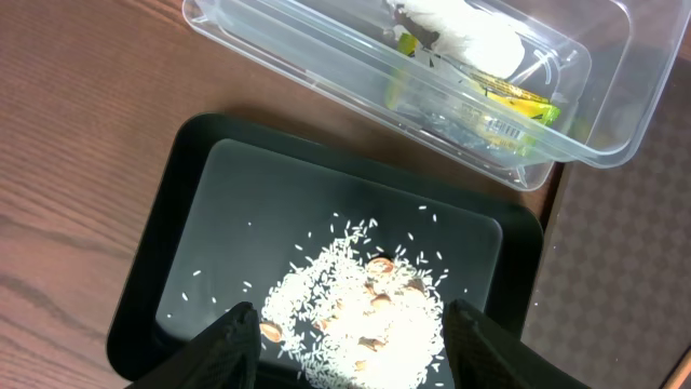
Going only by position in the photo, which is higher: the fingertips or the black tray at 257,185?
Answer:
The black tray at 257,185 is higher in the photo.
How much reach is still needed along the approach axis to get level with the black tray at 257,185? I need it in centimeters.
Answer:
18.3cm in the pointing direction.
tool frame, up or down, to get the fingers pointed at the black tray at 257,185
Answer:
Move down.
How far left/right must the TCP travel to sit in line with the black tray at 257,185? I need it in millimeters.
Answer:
72mm left, roughly.
